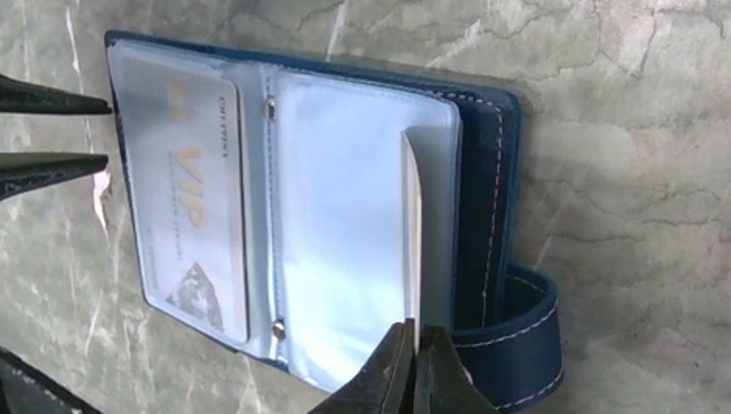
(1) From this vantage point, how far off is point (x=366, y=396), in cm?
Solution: Estimated at 9.9 centimetres.
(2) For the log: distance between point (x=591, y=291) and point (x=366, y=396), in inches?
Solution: 2.8 inches
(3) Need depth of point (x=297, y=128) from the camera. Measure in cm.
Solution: 18.5 centimetres from the camera.
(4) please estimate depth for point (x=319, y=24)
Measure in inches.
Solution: Roughly 7.2 inches from the viewpoint.
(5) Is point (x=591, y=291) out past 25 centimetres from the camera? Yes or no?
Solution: No.
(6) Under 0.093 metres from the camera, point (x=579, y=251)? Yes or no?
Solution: No.
